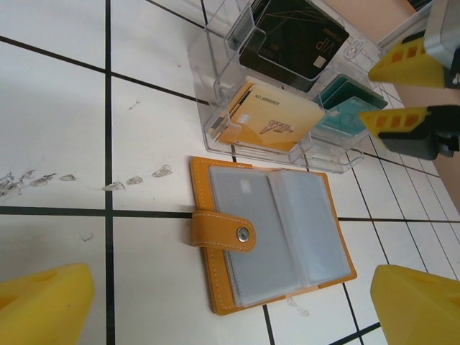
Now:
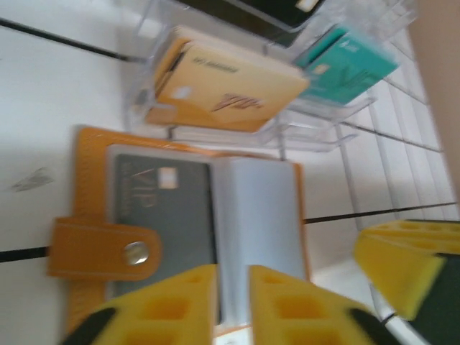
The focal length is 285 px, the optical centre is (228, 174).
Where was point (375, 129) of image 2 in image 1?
[378, 155]
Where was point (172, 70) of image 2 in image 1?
[240, 103]
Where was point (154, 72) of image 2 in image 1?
[230, 106]
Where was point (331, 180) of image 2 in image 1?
[347, 191]
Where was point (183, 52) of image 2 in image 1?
[249, 91]
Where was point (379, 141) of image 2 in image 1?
[383, 164]
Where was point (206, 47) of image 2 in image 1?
[263, 88]
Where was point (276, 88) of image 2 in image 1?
[303, 116]
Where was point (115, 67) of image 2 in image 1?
[195, 106]
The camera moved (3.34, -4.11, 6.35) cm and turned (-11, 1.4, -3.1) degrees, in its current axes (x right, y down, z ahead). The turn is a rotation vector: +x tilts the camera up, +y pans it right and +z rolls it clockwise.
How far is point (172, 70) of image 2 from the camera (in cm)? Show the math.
In image 1: (240, 103)
Lens distortion: small
With the camera's turn undone = (240, 103) rotated by (11, -1.4, 3.1) degrees = (239, 42)
Parallax in x = 239 - 172 = 67 px
Pixels from centre = 239 - 228 = 11 px
Depth = (focal length * move right - pixels from centre * move ahead) / parallax = (285 * 3.34 - 11 * 6.35) / 67 = (951.9 - 69.85) / 67 = 882.05 / 67 = 13.2 cm
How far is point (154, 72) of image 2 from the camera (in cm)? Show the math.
In image 1: (230, 106)
Lens distortion: small
With the camera's turn undone = (230, 106) rotated by (11, -1.4, 3.1) degrees = (228, 45)
Parallax in x = 228 - 154 = 74 px
Pixels from centre = 228 - 228 = 0 px
Depth = (focal length * move right - pixels from centre * move ahead) / parallax = (285 * 3.34 - 0 * 6.35) / 74 = (951.9 - 0) / 74 = 951.9 / 74 = 12.9 cm
